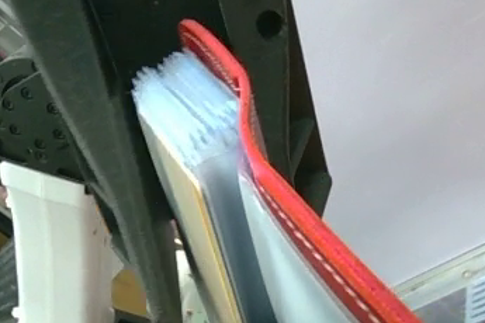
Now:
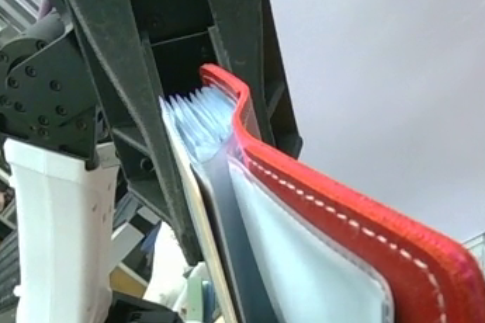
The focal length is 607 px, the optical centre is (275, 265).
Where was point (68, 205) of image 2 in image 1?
[67, 229]
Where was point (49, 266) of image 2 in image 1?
[48, 290]
